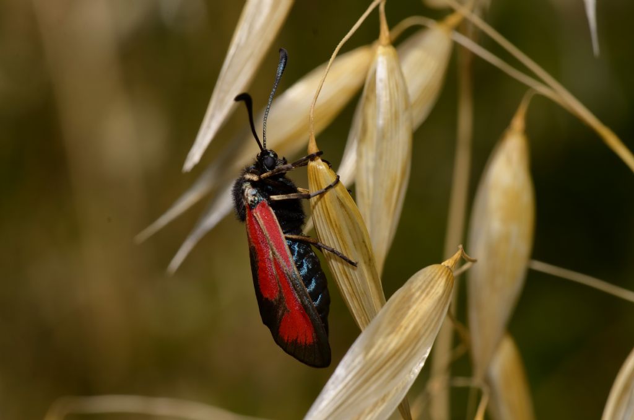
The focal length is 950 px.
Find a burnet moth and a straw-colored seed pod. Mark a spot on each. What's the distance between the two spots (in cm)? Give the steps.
Burnet moth: pixel (283, 248), depth ≈ 6.9 cm
Straw-colored seed pod: pixel (499, 241), depth ≈ 7.1 cm
Offset in the image plane ≈ 1.6 cm
Depth offset = 7.1 − 6.9 = 0.2 cm
Distance = √(offset in the image plane² + depth offset²) = √(1.6² + 0.2²) = 1.6 cm
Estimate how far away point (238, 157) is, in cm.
7.5
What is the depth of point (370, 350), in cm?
5.8
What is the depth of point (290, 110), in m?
0.074
